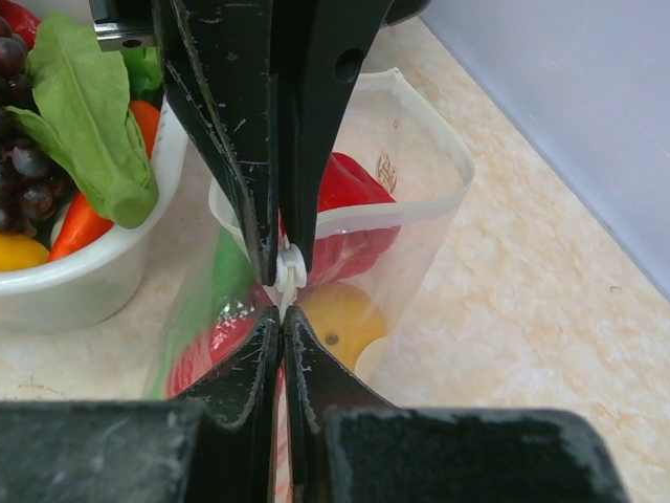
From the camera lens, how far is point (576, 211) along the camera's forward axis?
1.886 ft

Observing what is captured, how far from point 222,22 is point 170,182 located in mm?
191

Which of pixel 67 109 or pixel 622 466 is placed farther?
pixel 622 466

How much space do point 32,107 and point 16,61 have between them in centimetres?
2.8

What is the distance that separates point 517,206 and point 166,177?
0.424 metres

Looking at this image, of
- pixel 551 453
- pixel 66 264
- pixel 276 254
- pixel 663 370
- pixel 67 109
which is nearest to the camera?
pixel 551 453

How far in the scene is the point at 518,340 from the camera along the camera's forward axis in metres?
0.461

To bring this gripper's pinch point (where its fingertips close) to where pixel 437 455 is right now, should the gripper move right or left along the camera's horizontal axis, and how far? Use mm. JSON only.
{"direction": "right", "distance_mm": 24}

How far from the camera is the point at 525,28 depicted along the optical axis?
1.992ft

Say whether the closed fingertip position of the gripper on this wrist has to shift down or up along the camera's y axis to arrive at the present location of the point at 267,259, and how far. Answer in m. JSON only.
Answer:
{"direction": "up", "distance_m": 0.019}

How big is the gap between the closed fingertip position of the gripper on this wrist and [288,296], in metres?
0.009

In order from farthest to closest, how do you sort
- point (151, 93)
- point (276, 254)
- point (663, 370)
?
point (663, 370), point (151, 93), point (276, 254)

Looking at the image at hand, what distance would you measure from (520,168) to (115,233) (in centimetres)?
50.3

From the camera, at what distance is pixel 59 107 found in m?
0.257

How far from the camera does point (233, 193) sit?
148 mm

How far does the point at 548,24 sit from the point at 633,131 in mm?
167

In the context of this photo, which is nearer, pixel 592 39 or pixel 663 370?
pixel 663 370

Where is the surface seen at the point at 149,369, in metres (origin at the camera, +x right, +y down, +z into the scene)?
(-0.148, 0.094, 0.347)

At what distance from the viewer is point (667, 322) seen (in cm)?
52.8

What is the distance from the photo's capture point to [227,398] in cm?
7.7

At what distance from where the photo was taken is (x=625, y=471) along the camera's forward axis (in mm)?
426

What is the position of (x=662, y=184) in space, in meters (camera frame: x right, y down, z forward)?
(0.370, -0.075, 0.544)

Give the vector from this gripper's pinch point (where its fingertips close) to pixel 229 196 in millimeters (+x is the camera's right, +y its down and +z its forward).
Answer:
(-19, -40, 4)

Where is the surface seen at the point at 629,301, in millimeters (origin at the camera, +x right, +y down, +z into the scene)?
(325, 55, 527)

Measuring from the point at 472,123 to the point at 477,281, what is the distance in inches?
9.16

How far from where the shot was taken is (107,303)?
12.73 inches

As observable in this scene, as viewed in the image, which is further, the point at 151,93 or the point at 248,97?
the point at 151,93
